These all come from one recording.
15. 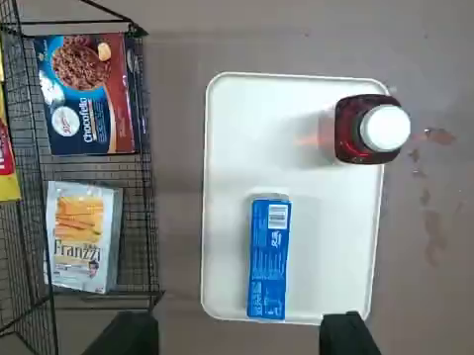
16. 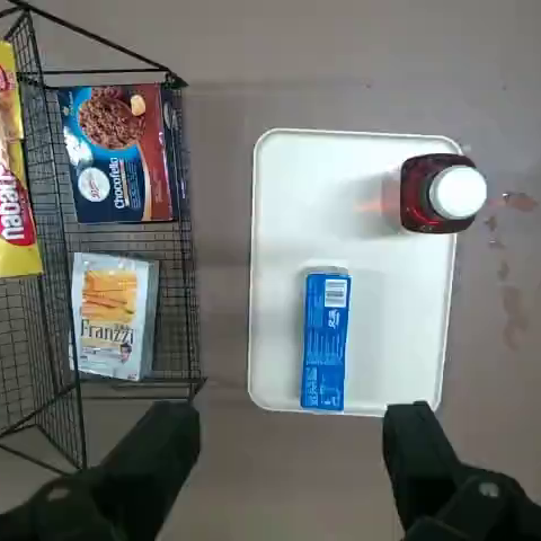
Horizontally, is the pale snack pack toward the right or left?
left
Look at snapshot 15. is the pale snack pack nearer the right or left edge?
left
